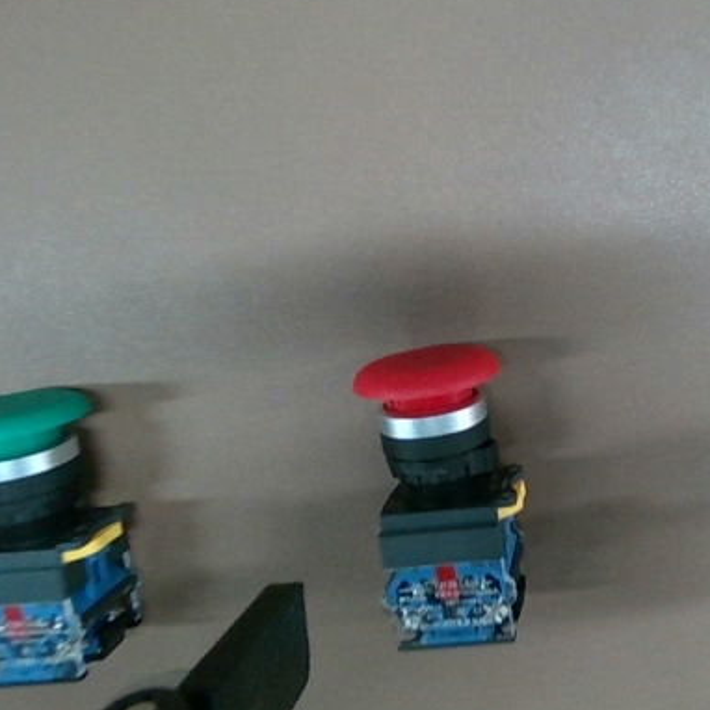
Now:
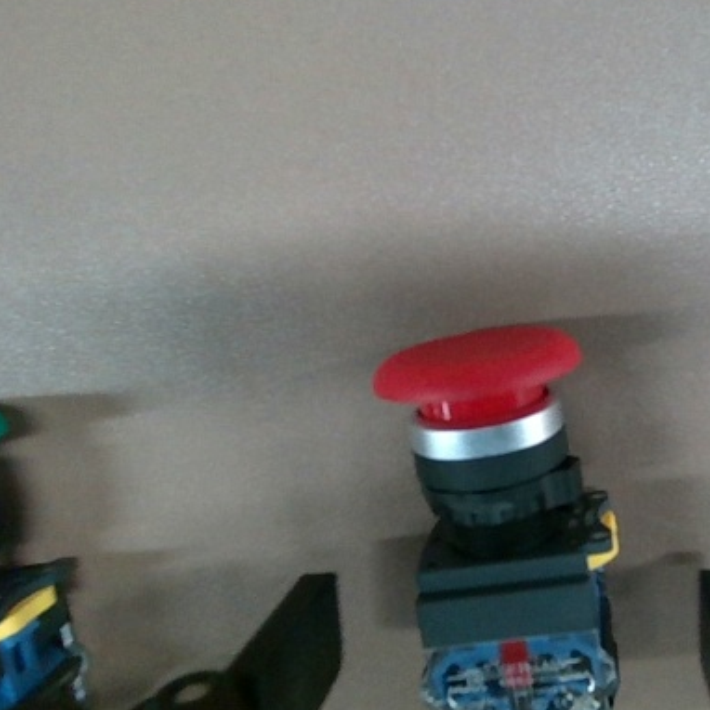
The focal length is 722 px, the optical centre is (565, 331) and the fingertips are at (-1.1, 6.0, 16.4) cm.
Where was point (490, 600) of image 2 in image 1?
[429, 537]
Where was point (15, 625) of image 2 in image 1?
[96, 546]
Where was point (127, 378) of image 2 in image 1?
[175, 372]
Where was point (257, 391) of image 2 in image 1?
[271, 384]
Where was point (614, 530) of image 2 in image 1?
[521, 491]
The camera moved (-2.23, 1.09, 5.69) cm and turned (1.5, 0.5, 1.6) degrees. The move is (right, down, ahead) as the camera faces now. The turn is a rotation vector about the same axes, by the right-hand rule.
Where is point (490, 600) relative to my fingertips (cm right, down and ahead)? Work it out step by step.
In image 1: (429, 537)
Lens distortion: small
Without the rotation = (429, 537) rotated by (-1.5, -0.5, -1.6) degrees = (427, 562)
Parallax in x = 427 - 490 = -63 px
Pixels from centre = 427 - 565 = -138 px
Depth = (focal length * move right - pixels from centre * move ahead) / parallax = (722 * (-2.23) - (-138) * 5.69) / (-63) = (-1610.06 - (-785.22)) / (-63) = -824.84 / (-63) = 13.1 cm
Right of the camera = (x - centre x) * depth / focal length = (490 - 565) * 13.1 / 722 = -1.4 cm
Down from the camera = (y - centre y) * depth / focal length = (600 - 331) * 13.1 / 722 = 4.9 cm
Offset = (right, down, depth) - fingertips = (-1.4, 4.9, 13.1) - (-1.1, 6.0, 16.4) = (-0.3, -1.1, -3.3) cm
Is that point where the fingertips would close? maybe
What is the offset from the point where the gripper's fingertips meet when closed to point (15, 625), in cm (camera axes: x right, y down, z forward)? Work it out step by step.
In image 1: (96, 546)
Lens distortion: small
Without the rotation = (96, 546) rotated by (-1.5, -0.5, -1.6) degrees = (90, 581)
Parallax in x = 90 - 15 = 75 px
Pixels from centre = 90 - 565 = -475 px
Depth = (focal length * move right - pixels from centre * move ahead) / parallax = (722 * (-2.23) - (-475) * 5.69) / 75 = (-1610.06 - (-2702.75)) / 75 = 1092.69 / 75 = 14.6 cm
Right of the camera ~ -11.3 cm
Down from the camera ~ 6.0 cm
Offset = (right, down, depth) - fingertips = (-11.3, 6.0, 14.6) - (-1.1, 6.0, 16.4) = (-10.2, 0.0, -1.8) cm
Is that point where the fingertips would close? no
